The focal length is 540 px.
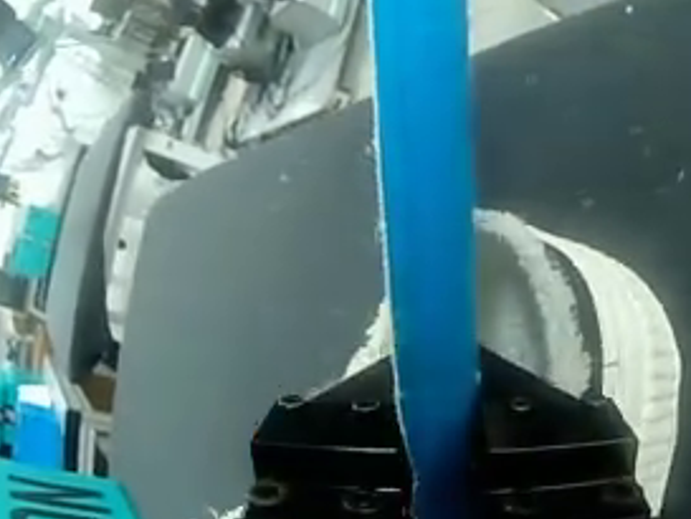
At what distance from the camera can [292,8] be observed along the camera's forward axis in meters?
1.65

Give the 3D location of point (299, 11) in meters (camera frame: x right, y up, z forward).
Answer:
(-0.172, 0.814, 1.651)

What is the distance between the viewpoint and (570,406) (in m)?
0.09

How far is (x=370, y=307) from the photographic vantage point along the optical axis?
23.7cm

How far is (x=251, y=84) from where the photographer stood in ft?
7.41

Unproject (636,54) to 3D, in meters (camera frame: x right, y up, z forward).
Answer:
(0.098, 0.067, 0.152)

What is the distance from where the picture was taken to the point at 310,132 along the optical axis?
328 millimetres

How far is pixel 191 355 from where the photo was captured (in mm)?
400

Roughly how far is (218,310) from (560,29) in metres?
0.29

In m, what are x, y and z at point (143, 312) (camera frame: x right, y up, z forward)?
(-0.215, -0.063, 0.542)

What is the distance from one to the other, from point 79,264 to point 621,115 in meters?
1.16

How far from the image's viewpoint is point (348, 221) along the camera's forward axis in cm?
26.8

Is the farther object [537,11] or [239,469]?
[537,11]

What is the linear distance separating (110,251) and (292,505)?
1127 millimetres

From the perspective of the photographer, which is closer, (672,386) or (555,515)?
(555,515)

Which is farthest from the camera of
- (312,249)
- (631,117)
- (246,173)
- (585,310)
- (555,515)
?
(246,173)

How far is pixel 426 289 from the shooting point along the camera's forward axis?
7.8 cm

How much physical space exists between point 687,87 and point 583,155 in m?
0.04

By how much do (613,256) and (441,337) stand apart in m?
0.10

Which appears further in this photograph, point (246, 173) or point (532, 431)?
point (246, 173)

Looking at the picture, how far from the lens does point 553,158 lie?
17.5 cm

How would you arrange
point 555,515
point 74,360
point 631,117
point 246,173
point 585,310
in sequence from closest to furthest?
1. point 555,515
2. point 585,310
3. point 631,117
4. point 246,173
5. point 74,360

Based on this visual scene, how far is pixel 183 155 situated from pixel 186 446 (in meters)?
0.93
